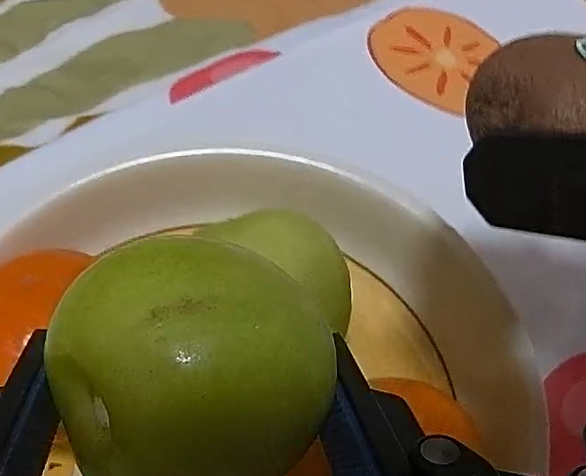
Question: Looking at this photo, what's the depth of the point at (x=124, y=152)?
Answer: 0.239 meters

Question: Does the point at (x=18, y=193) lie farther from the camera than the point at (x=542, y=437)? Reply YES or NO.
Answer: YES

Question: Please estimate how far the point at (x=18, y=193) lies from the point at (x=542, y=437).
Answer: 0.227 meters

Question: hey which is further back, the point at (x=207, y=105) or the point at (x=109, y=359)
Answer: the point at (x=207, y=105)

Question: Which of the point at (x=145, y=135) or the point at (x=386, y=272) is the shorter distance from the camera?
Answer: the point at (x=386, y=272)

